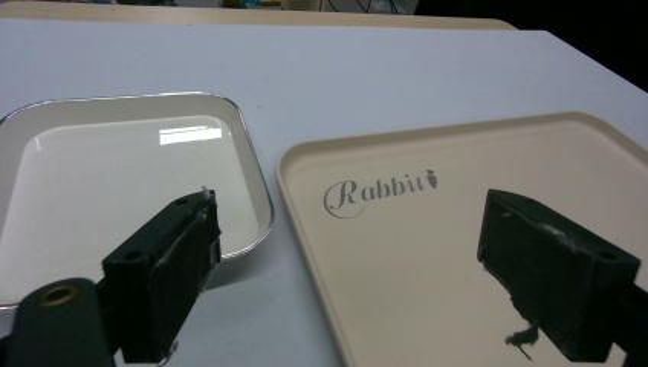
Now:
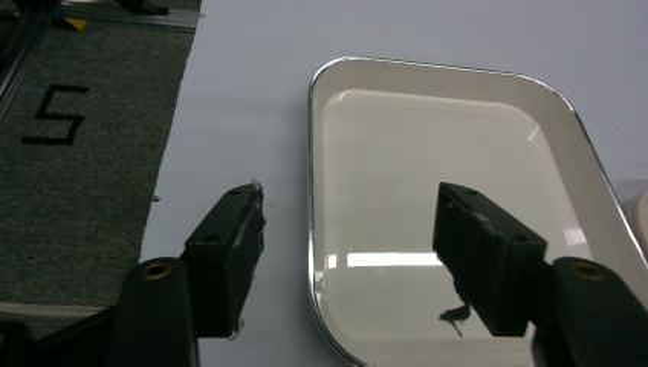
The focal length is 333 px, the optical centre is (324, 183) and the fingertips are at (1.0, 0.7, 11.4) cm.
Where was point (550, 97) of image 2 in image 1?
[225, 103]
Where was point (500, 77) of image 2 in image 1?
[188, 95]
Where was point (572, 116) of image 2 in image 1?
[238, 114]
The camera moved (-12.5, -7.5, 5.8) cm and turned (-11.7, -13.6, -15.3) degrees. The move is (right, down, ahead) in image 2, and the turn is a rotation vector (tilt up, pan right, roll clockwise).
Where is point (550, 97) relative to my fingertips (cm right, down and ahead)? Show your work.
Same point in image 1: (225, 103)
Lens distortion: small
Without the rotation = (225, 103) rotated by (11.7, 13.6, 15.3) degrees = (336, 17)
Disparity in x = 336 - 550 = -214 px
Pixels from centre = 336 - 324 = 12 px
Depth = (focal length * move right - pixels from centre * move ahead) / disparity = (333 * (-12.5) - 12 * 5.8) / (-214) = (-4162.5 - 69.6) / (-214) = -4232.1 / (-214) = 19.8 cm
Right of the camera ≈ 13.6 cm
Down from the camera ≈ -5.2 cm
Offset = (right, down, depth) - fingertips = (13.6, -5.2, 19.8) - (1.0, 0.7, 11.4) = (12.6, -5.9, 8.4) cm
Would closing now pinch that exact spot? no
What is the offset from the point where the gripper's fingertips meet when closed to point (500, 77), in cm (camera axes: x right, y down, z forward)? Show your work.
Same point in image 1: (188, 95)
Lens distortion: small
Without the rotation = (188, 95) rotated by (11.7, 13.6, 15.3) degrees = (303, 1)
Disparity in x = 303 - 500 = -197 px
Pixels from centre = 303 - 324 = -21 px
Depth = (focal length * move right - pixels from centre * move ahead) / disparity = (333 * (-12.5) - (-21) * 5.8) / (-197) = (-4162.5 - (-121.8)) / (-197) = -4040.7 / (-197) = 20.5 cm
Right of the camera ≈ 11.0 cm
Down from the camera ≈ -6.6 cm
Offset = (right, down, depth) - fingertips = (11.0, -6.6, 20.5) - (1.0, 0.7, 11.4) = (10.0, -7.3, 9.1) cm
Would closing now pinch that exact spot? no
